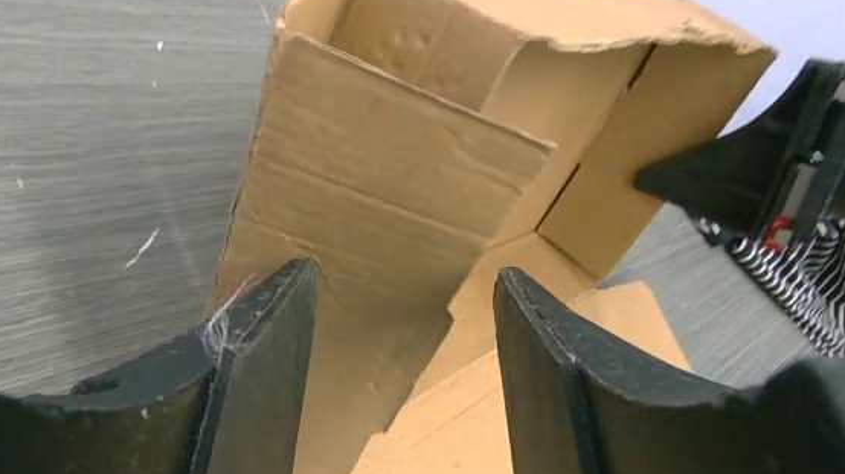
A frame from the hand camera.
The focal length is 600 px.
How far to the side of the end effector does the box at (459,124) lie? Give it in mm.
right by 13 mm
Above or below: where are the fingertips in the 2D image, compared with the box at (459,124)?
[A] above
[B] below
[B] below
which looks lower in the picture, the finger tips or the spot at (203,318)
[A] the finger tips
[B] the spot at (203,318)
[B] the spot at (203,318)
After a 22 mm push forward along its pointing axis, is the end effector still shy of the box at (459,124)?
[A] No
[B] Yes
[A] No
